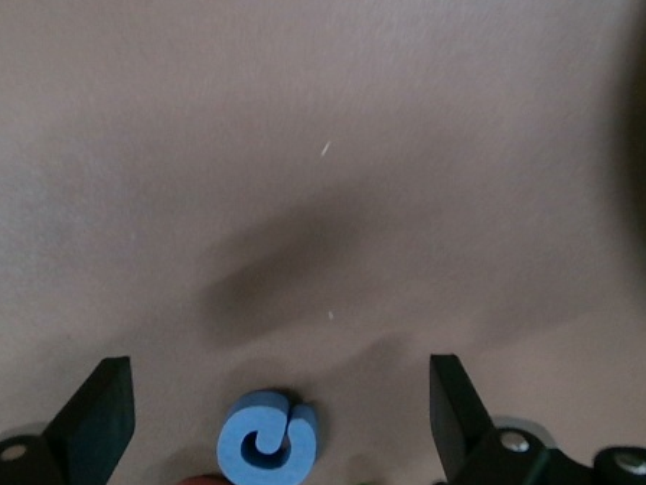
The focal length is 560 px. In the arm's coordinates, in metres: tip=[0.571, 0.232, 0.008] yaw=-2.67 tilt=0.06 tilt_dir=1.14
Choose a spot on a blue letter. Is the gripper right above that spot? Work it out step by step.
Blue letter: at (267, 443)
Spot straight below the gripper: (285, 345)
Offset right in the picture ≈ -0.005 m
Offset up in the picture ≈ -0.030 m
Picture right, in the arm's axes = (cos(yaw), sin(yaw)) = (cos(-2.67), sin(-2.67)) = (-0.891, -0.454)
Picture up, in the arm's axes = (-sin(yaw), cos(yaw)) = (0.454, -0.891)
Move = offset right × picture right + offset up × picture up = -0.005 × (-0.891, -0.454) + (-0.030) × (0.454, -0.891) = (-0.009, 0.029) m
Goal = tip + move = (0.571, 0.232) + (-0.009, 0.029) = (0.562, 0.261) m
Length of the move = √((-0.009)² + 0.029²) = 0.030 m
Lined up (within 0.02 m)? 0.030 ≥ 0.02, so no
